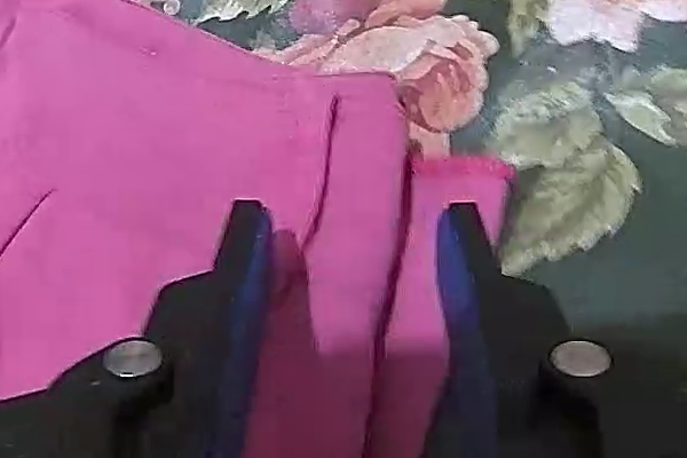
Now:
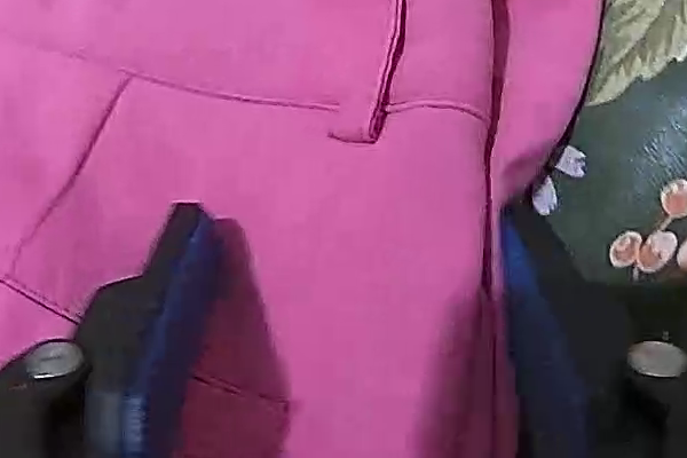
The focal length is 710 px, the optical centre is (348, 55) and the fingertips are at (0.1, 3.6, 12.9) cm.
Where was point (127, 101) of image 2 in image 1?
[47, 211]
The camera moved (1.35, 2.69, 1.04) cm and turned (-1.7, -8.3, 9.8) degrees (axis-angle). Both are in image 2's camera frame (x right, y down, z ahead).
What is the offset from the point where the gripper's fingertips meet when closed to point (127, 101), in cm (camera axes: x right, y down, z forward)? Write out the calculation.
Same point in image 1: (47, 211)
Lens distortion: too large to triangulate
Depth by eye ≈ 13.3 cm
Right of the camera ≈ -4.3 cm
Down from the camera ≈ 0.9 cm
From the fingertips = (right, down, depth) − fingertips = (-4.3, 0.9, 13.3) − (0.1, 3.6, 12.9) = (-4.4, -2.7, 0.4) cm
If I closed now, would that point be between the fingertips? no
